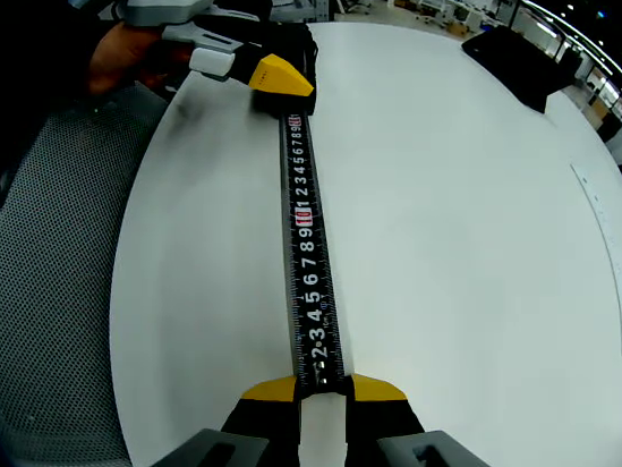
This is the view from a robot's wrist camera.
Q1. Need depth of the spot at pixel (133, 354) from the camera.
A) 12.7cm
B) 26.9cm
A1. A) 12.7cm

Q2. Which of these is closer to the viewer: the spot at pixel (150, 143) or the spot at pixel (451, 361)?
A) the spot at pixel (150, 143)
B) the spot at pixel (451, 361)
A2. B) the spot at pixel (451, 361)

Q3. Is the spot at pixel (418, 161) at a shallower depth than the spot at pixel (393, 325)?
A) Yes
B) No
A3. B) No

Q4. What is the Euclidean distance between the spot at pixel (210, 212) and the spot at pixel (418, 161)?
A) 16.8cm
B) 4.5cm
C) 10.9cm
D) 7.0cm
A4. A) 16.8cm

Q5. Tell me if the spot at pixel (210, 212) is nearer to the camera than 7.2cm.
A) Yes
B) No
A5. B) No

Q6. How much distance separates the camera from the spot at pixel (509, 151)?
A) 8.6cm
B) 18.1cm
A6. B) 18.1cm

